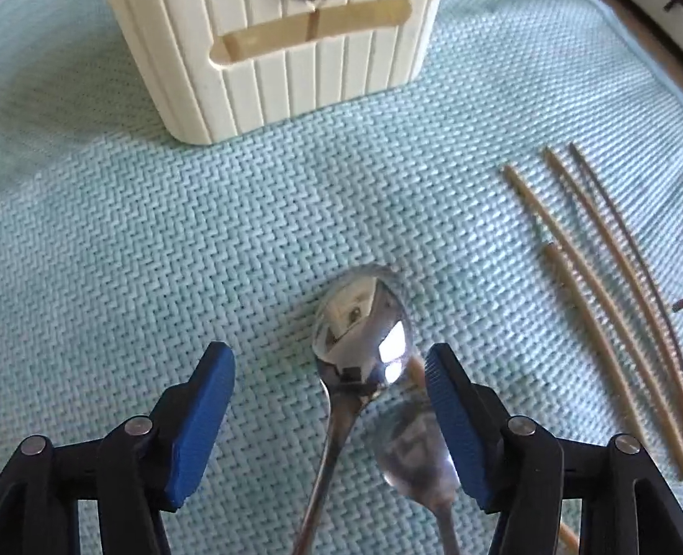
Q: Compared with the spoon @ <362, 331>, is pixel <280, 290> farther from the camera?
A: Yes
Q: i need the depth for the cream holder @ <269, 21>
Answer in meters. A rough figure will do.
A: About 0.13m
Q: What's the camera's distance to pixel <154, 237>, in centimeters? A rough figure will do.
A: About 17cm
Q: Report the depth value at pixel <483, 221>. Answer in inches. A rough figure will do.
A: About 7in
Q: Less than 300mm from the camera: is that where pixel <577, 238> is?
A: Yes
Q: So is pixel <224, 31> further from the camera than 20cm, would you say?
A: No
